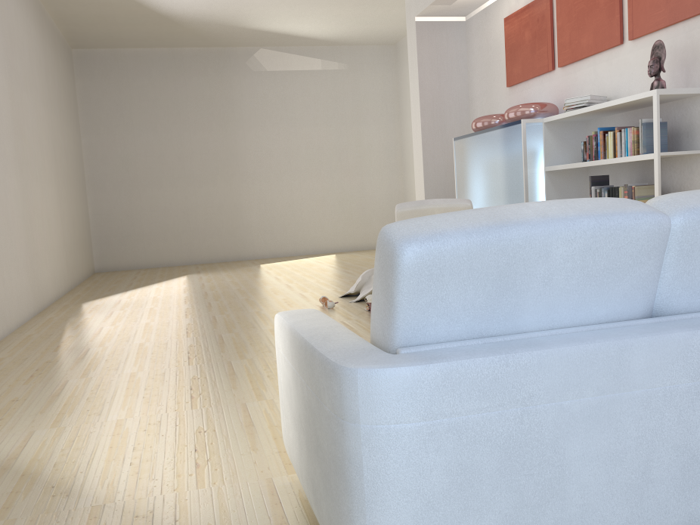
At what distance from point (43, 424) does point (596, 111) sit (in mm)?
4936

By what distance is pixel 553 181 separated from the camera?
21.6 ft

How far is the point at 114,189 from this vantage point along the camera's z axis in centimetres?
1092

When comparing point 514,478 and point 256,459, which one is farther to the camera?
point 256,459

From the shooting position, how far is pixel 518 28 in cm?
764

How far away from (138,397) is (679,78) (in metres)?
4.72

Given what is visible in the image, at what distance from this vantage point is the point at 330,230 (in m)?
11.9

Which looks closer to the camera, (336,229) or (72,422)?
(72,422)

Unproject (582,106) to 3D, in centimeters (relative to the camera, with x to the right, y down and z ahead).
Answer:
(209, -140, 609)

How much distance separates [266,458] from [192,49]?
994 centimetres

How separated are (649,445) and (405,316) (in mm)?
581

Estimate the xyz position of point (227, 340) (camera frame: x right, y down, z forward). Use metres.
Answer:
(-0.84, 0.53, 4.56)

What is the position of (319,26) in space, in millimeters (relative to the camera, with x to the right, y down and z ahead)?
(-471, -3620, 10327)

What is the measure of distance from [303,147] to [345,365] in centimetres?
1060

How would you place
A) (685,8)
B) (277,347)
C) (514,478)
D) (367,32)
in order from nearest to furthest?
1. (514,478)
2. (277,347)
3. (685,8)
4. (367,32)

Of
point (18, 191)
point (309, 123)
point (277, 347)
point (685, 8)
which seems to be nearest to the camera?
point (277, 347)

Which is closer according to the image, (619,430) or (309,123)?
(619,430)

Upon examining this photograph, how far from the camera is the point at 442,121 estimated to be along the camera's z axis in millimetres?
9042

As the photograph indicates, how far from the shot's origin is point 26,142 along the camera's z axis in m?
6.69

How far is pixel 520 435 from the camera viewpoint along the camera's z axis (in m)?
1.33

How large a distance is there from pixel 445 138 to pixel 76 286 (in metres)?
5.32

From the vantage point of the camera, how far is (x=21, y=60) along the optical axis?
6.79m

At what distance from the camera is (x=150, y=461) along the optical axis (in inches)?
94.4
